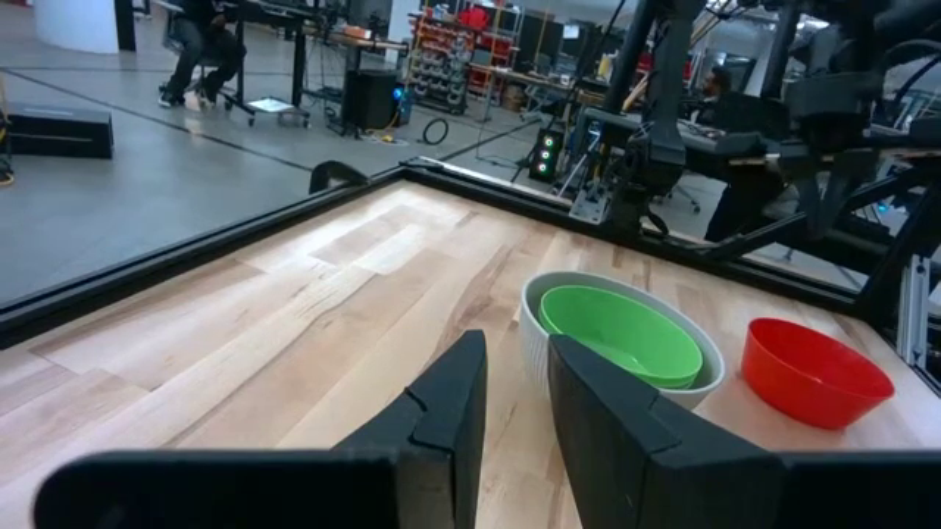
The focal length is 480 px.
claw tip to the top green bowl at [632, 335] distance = 33 cm
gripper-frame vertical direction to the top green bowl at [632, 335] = down
